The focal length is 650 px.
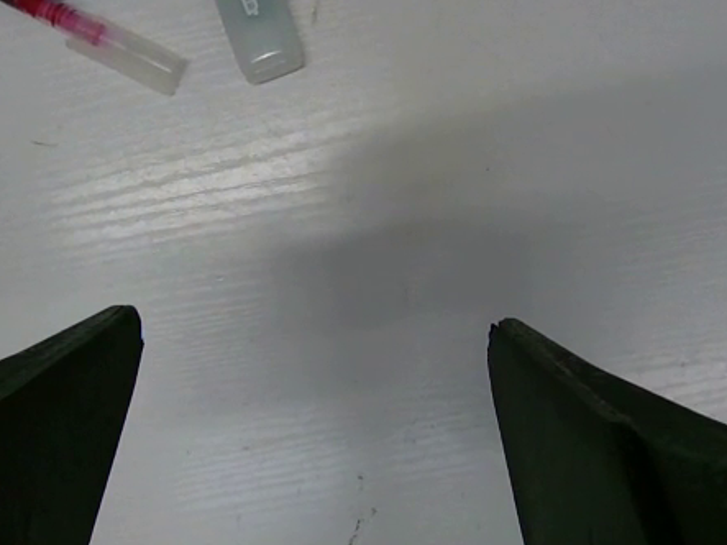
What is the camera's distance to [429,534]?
0.881 ft

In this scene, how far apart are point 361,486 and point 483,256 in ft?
0.346

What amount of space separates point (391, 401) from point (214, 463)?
3.03 inches

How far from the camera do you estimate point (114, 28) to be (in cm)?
23.5

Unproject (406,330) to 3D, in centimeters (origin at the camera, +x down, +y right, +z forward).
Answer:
(2.3, 1.7, 25.5)

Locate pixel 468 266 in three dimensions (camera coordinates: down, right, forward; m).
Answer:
(-0.002, 0.040, 0.252)

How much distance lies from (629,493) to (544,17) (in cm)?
20.2

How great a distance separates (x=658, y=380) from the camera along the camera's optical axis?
260 millimetres

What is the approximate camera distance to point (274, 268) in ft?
0.823

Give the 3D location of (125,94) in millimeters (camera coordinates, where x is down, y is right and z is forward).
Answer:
(-68, -91, 240)

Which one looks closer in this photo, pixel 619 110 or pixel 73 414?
pixel 73 414

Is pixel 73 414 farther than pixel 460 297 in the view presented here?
No

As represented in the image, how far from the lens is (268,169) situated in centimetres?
24.5

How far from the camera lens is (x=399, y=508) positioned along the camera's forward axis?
0.874 feet

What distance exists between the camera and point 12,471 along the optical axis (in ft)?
0.306

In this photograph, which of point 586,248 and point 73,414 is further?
point 586,248

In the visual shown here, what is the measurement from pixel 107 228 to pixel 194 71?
0.229ft

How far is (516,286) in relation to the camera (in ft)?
0.830

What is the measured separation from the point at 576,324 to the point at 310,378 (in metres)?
0.107

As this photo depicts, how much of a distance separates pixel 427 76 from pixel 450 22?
2.1 cm

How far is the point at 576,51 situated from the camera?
0.240 m
